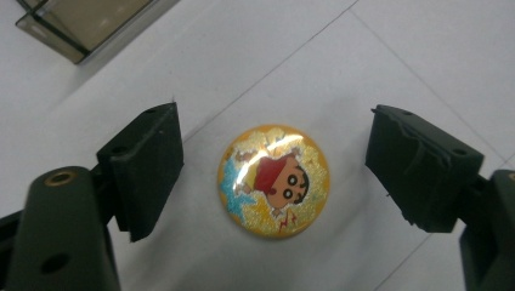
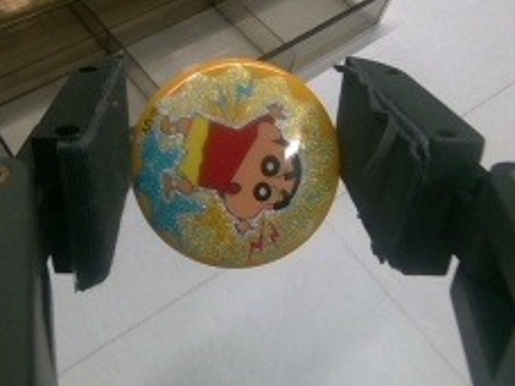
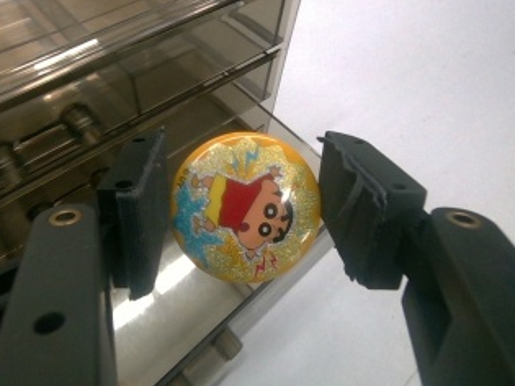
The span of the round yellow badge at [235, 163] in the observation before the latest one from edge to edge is 4.5 cm.
